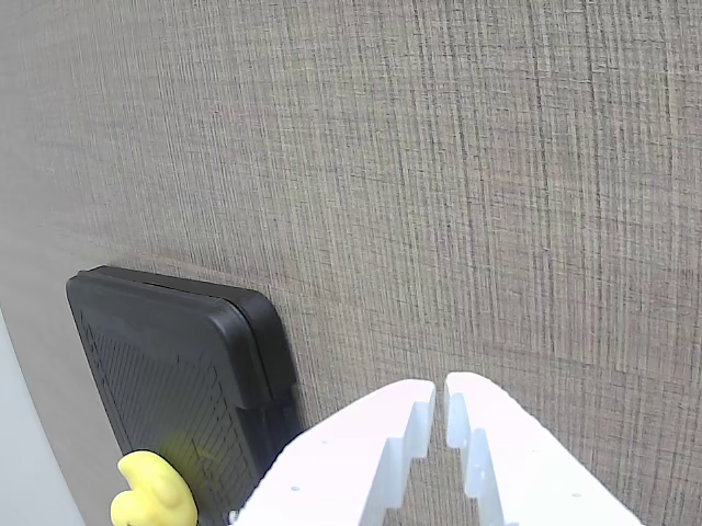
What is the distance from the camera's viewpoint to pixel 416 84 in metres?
0.118

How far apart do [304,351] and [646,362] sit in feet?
0.298

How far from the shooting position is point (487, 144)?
0.373ft

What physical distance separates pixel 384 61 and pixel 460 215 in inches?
1.41

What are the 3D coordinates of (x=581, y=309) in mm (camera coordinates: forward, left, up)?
(114, -37, -10)

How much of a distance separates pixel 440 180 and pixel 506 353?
0.130 feet

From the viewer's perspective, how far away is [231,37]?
141 millimetres

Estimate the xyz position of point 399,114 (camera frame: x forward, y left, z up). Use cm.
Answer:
(12.2, -0.1, 3.0)

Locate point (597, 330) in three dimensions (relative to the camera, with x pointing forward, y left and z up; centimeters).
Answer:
(11.3, -4.0, -1.4)

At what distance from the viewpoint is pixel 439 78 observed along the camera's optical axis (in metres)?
0.115

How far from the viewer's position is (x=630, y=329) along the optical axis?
0.109m

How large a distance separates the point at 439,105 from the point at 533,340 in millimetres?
52

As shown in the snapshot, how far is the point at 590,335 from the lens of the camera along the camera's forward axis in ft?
0.376

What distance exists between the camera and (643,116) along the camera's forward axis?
3.71 inches

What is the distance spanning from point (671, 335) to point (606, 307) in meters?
0.015

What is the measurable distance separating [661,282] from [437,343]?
5.5 cm

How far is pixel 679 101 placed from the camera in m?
0.089

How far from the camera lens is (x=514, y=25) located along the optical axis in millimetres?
101
